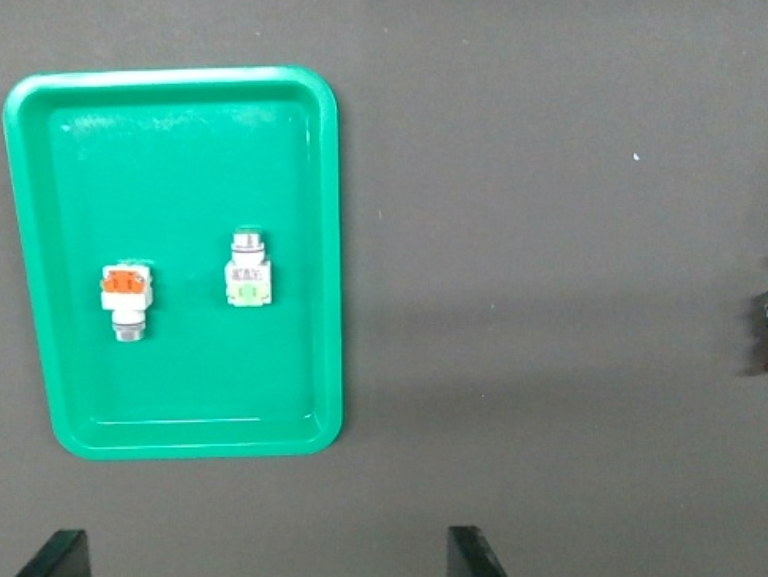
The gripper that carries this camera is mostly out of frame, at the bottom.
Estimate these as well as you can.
the green tray near (141, 168) lateral side vs the fingertips ... left
camera range to the green tray near (141, 168) (centimeters) ... 51.6
